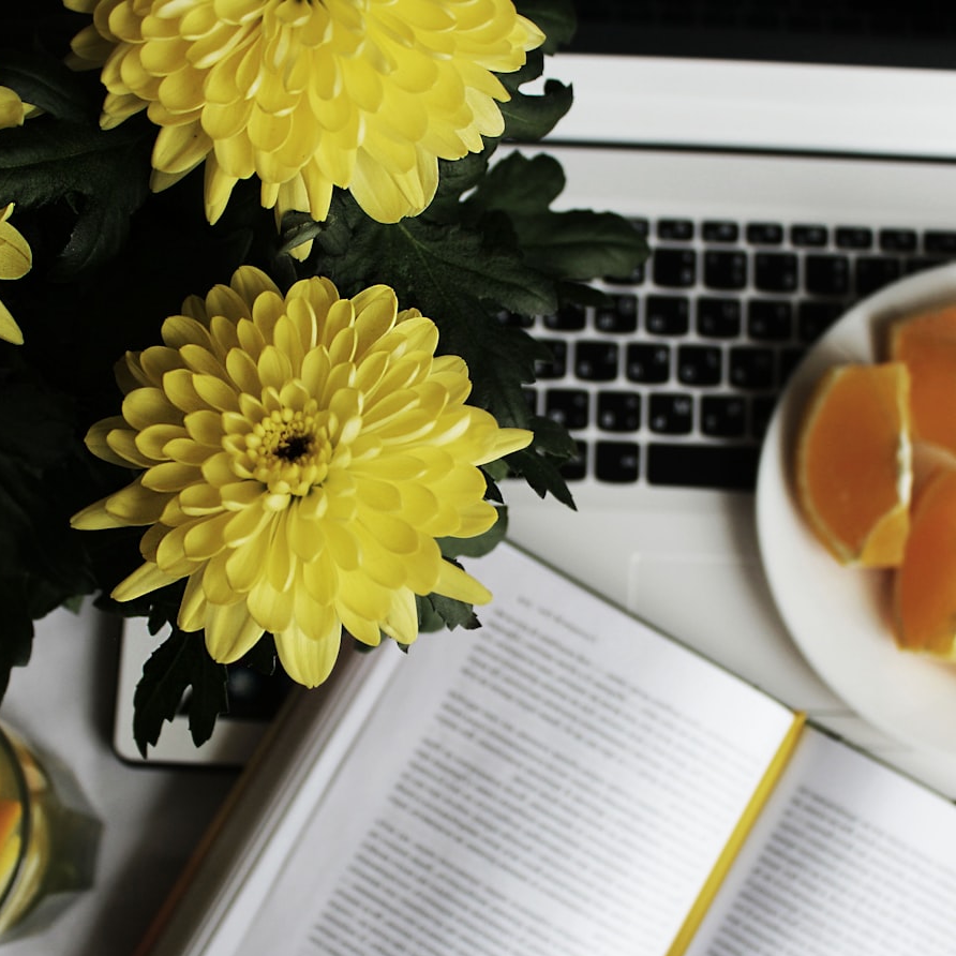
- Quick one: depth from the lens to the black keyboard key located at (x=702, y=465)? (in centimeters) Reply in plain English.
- I'd estimate 59.4 cm.
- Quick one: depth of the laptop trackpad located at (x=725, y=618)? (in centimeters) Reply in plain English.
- I'd estimate 59.8 cm.
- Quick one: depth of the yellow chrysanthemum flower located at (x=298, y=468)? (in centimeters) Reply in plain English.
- I'd estimate 37.3 cm.
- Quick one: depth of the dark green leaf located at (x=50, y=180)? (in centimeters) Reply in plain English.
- I'd estimate 39.0 cm.
